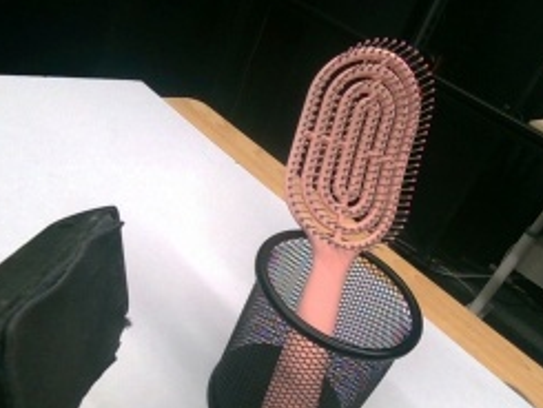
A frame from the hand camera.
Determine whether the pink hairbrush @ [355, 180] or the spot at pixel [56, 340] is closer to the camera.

spot at pixel [56, 340]

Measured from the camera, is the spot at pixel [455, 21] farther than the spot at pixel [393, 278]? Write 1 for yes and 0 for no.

1

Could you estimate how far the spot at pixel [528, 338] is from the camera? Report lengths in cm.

170.5

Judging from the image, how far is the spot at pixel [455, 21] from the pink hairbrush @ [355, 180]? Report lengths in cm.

177.1

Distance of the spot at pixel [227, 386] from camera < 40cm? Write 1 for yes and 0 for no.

1

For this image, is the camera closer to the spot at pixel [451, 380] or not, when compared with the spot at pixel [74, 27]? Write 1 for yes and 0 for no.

1

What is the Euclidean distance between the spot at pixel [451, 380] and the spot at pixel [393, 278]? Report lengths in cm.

14.9

